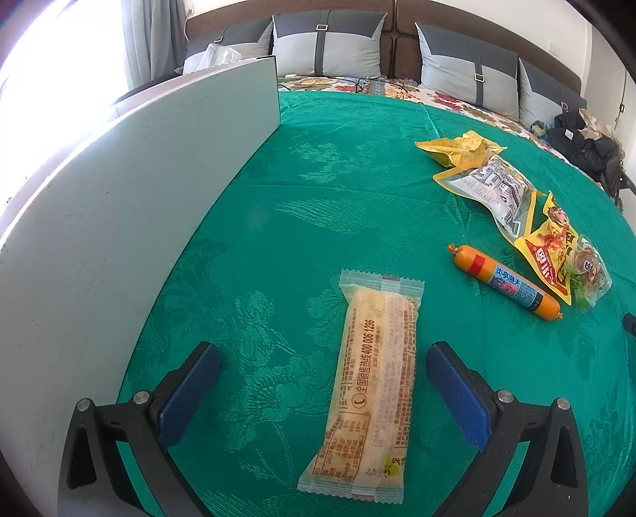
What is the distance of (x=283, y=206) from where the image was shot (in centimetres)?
17.4

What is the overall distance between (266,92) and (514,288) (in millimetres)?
292

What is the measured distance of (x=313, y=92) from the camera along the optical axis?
1.300 ft

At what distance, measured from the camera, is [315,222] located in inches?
6.41

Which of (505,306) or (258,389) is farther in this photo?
(505,306)

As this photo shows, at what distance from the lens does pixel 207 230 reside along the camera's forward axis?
16.1 cm

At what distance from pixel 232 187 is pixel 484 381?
0.216m

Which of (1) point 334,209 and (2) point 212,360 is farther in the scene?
(1) point 334,209

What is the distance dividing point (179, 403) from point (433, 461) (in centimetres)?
10.9

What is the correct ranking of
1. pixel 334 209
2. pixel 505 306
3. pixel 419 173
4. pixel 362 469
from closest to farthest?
pixel 362 469
pixel 505 306
pixel 334 209
pixel 419 173

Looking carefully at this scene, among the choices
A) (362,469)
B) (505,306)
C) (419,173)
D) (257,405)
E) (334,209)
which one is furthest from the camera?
(419,173)

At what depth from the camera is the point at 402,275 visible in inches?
5.40

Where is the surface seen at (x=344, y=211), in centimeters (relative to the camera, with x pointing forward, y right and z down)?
(17.0, 1.6, -4.4)

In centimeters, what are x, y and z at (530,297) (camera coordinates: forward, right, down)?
(11.1, 13.1, 1.5)

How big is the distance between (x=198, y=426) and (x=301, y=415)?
0.165 feet

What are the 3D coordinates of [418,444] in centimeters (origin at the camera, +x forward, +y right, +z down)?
(8.3, 4.3, 7.6)

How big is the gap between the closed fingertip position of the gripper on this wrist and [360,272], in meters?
0.042

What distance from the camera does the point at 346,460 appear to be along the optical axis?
0.073m

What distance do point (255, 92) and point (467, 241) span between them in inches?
9.32

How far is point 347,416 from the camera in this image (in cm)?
8.3

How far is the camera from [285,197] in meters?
0.180

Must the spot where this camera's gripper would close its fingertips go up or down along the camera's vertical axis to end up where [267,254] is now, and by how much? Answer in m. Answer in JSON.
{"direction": "up", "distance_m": 0.046}

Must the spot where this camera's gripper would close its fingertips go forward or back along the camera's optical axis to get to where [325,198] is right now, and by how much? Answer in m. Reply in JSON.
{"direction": "forward", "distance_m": 0.048}

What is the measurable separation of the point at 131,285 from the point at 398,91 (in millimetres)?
1037

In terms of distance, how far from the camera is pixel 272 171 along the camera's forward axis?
0.205 metres

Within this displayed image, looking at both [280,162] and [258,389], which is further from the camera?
[280,162]

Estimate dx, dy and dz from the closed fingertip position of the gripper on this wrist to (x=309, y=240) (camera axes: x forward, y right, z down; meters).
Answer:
(0.022, -0.007, -0.056)
